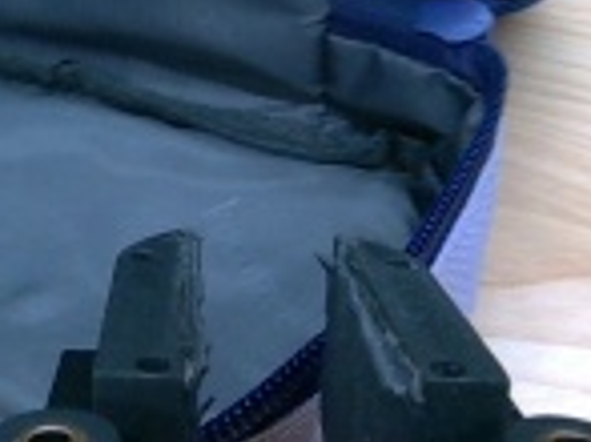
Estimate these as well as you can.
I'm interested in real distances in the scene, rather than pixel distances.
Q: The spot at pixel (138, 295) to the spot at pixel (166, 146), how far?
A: 11.4 cm
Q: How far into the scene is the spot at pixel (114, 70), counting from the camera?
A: 20.9 cm
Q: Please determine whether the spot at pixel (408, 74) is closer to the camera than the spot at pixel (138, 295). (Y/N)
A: N
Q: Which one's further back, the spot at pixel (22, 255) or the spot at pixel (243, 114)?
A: the spot at pixel (243, 114)
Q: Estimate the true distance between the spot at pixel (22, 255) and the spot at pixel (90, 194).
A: 2.1 cm
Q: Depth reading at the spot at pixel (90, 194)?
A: 18.8 cm
